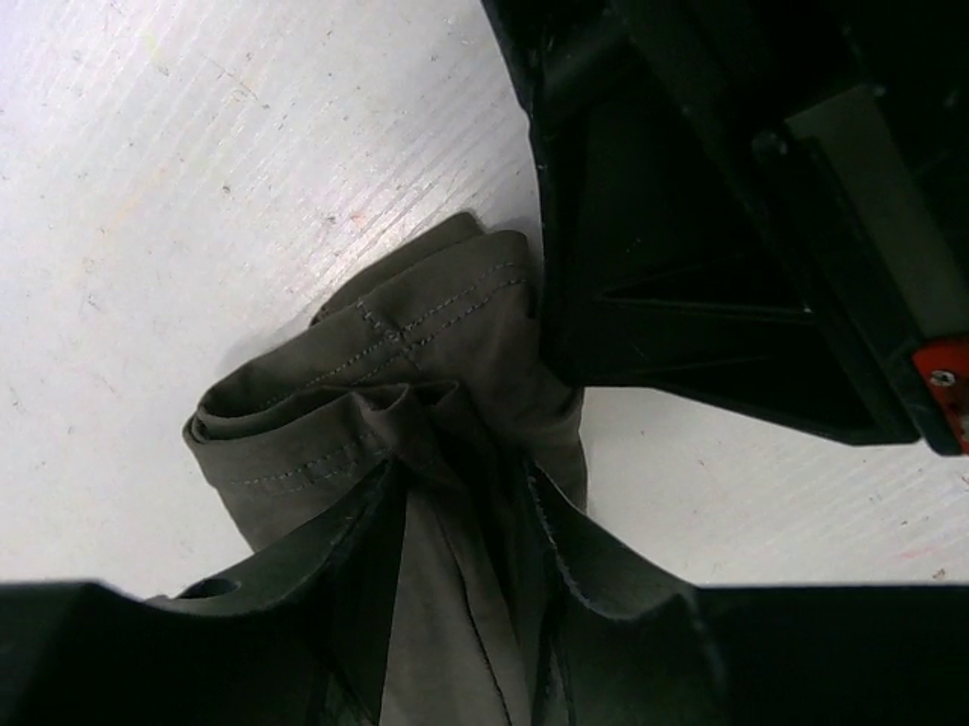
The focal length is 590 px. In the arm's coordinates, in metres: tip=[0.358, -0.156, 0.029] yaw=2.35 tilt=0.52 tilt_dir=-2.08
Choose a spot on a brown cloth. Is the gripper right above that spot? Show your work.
Brown cloth: pixel (415, 369)
Spot straight below the gripper: (461, 465)
Gap right in the image ≈ -0.011 m
Gap up in the image ≈ 0.026 m
Image right, in the arm's axes = (cos(yaw), sin(yaw)) = (cos(2.35), sin(2.35)) = (-0.703, 0.711)
Image up, in the arm's axes = (-sin(yaw), cos(yaw)) = (-0.711, -0.703)
Move = gap right * image right + gap up * image up = -0.011 * (-0.703, 0.711) + 0.026 * (-0.711, -0.703) = (-0.011, -0.026) m
Goal = tip + move = (0.358, -0.156) + (-0.011, -0.026) = (0.347, -0.182) m
Distance to move = sqrt((-0.011)^2 + (-0.026)^2) = 0.028 m
Lined up (within 0.02 m)? 0.028 >= 0.02, so no
